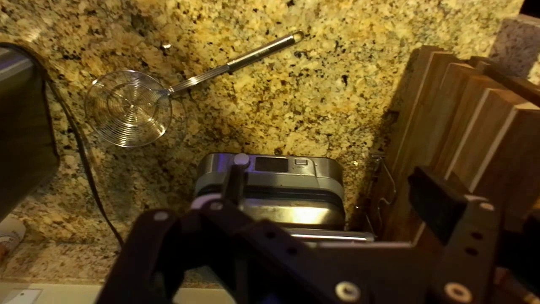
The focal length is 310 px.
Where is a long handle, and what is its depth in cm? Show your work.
Location: (285, 41)
Edge pixels: (169, 93), (303, 33)
Apparent size = sqrt((303 - 169)^2 + (93 - 33)^2) = 147 px
True size ≈ 25.7 cm
Distance = focal length * true size / apparent size = 310 * 25.7 / 147 = 54.2 cm
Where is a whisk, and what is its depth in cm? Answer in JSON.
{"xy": [128, 107], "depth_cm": 58.8}
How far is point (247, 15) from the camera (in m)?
0.499
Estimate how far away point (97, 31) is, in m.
0.514
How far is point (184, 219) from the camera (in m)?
0.115
